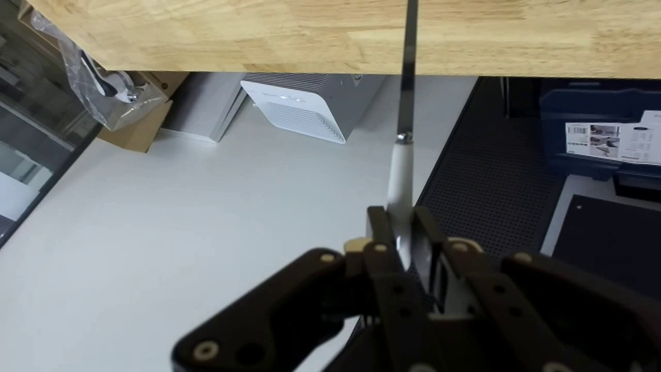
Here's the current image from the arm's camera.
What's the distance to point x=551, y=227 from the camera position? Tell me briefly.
The range from the camera to point x=551, y=227 is 82.1 centimetres.
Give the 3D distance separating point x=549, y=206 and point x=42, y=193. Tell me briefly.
From point x=549, y=206 to point x=42, y=193 it is 275.1 centimetres.
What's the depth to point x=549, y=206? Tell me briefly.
Relative to the camera, point x=549, y=206 sits at a depth of 84.4 centimetres.
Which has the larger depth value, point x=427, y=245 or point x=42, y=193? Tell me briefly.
Measured from the camera, the farther of point x=427, y=245 and point x=42, y=193 is point x=42, y=193.
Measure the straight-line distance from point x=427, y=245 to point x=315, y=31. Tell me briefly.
Taking depth into account, point x=427, y=245 and point x=315, y=31 are 43.7 centimetres apart.
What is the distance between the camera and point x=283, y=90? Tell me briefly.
The depth of point x=283, y=90 is 112.2 centimetres.
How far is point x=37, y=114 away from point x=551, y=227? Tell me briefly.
The actual distance between point x=37, y=114 and point x=551, y=227 is close to 368.2 centimetres.
